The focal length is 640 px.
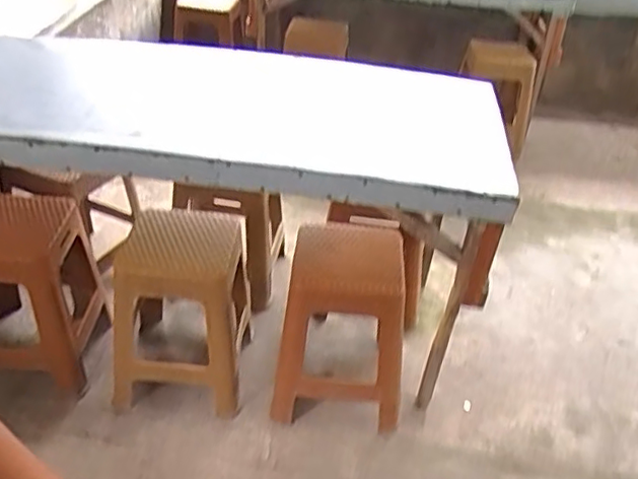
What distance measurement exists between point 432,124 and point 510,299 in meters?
0.72

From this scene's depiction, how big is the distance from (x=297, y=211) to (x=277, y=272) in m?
0.47

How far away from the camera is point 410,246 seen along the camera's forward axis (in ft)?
6.65

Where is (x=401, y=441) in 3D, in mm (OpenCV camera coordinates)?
(228, 562, 1776)

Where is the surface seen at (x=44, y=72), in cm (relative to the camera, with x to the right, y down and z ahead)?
(-75.3, -45.7, 175.2)

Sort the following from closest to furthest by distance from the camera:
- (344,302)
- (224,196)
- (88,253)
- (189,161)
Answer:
(189,161) < (344,302) < (88,253) < (224,196)

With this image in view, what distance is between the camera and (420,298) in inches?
85.62

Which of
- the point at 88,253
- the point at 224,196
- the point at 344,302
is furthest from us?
the point at 224,196

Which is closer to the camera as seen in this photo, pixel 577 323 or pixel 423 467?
pixel 423 467

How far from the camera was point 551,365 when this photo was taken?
2.10 meters

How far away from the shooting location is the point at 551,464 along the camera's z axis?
1769 millimetres

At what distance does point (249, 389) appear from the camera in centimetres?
208.1

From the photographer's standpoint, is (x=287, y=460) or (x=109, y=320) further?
(x=109, y=320)

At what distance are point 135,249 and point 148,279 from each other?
5.01 inches

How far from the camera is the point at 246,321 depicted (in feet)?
6.51

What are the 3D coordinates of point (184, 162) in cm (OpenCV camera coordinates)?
(-30.5, -17.3, 144.4)

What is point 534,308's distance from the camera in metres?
2.33

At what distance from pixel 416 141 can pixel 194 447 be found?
120.6 centimetres

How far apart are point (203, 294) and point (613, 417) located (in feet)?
4.27

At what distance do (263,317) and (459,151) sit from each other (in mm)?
870

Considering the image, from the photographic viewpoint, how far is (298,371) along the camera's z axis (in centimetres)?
174.8

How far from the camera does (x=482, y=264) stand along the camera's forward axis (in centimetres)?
157.5
